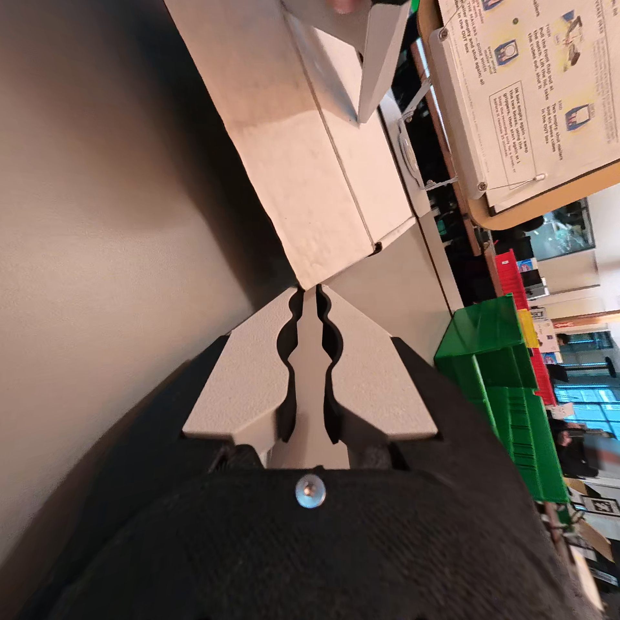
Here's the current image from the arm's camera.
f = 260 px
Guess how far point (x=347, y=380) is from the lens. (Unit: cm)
7.7 cm
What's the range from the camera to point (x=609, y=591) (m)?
2.967 m
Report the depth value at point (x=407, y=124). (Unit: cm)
152.1 cm
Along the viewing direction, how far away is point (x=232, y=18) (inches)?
4.2 in
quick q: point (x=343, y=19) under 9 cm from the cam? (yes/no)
No
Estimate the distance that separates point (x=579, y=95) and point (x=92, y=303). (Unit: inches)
22.4 in
